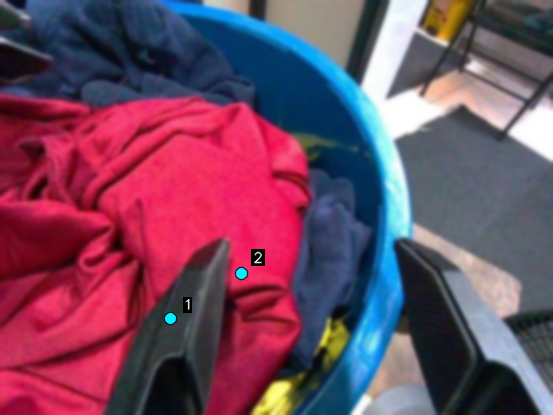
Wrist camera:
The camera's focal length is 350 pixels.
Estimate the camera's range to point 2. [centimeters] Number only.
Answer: 12.5
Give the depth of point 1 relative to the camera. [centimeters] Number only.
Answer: 7.5
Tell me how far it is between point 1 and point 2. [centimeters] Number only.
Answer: 5.1
